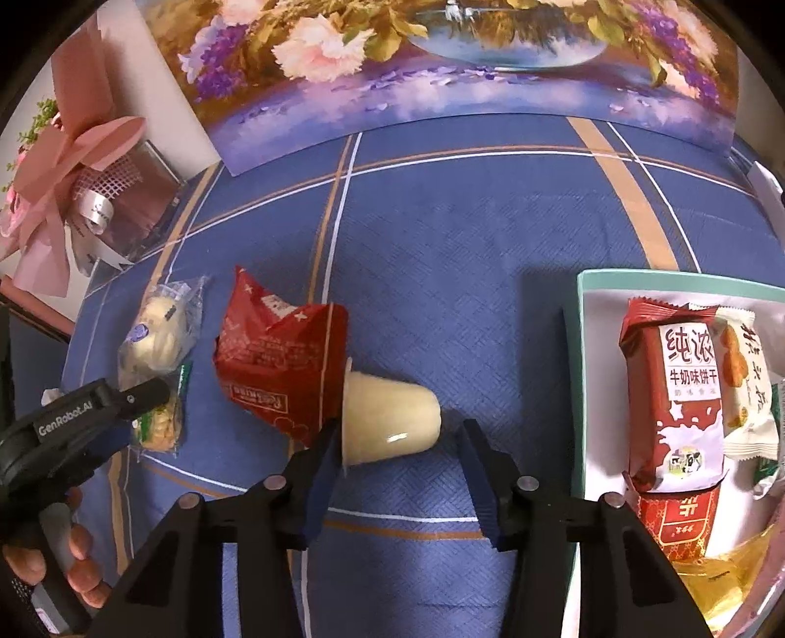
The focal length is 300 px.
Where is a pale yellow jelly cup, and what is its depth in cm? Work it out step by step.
Pixel: (390, 417)
Edge pixels: (342, 414), (441, 414)
Size in the image = 441 − 342 = 99 px
True size ≈ 3.8 cm
Depth = focal length × true size ÷ size in the image = 300 × 3.8 ÷ 99 = 11.5 cm
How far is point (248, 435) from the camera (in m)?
0.152
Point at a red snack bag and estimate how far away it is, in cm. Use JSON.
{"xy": [280, 354], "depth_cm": 11.6}
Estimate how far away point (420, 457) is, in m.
0.126
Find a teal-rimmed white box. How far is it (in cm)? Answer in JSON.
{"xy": [582, 383], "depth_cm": 9.3}
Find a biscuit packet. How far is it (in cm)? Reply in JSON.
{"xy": [160, 422], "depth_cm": 15.1}
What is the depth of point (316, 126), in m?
0.224
